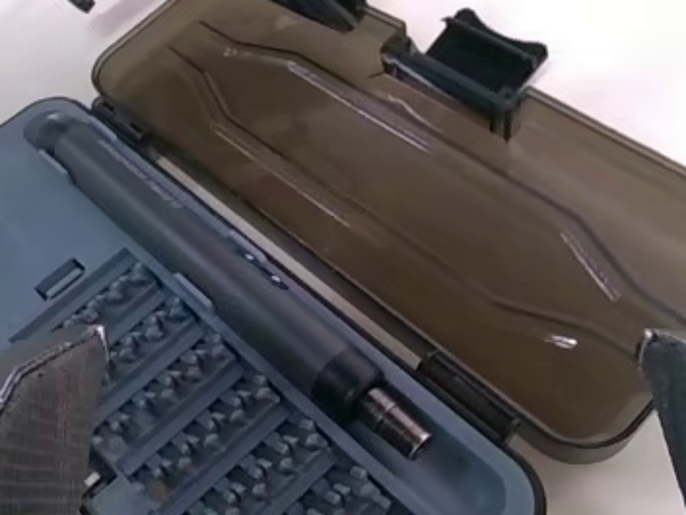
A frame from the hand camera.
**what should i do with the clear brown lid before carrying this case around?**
close it and latch it

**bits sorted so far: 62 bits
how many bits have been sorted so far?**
62 bits have been sorted so far.

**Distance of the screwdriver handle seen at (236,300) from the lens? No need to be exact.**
0.20 m

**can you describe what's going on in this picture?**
an open plastic case with a blue-grey tray and a see-through brown lid sits on a white surface. a dark pen-shaped driver lies in the tray next to rows of small metal bits. dark gripper fingers poke in from the left and right edges.

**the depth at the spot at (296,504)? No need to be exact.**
0.17 m

